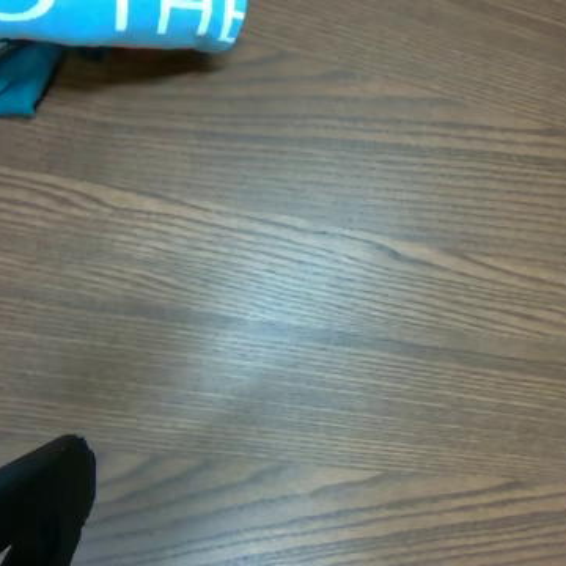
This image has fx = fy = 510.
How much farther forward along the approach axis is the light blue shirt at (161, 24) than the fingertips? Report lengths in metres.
0.238m from the fingertips.
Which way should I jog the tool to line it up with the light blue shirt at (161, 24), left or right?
The answer is left.
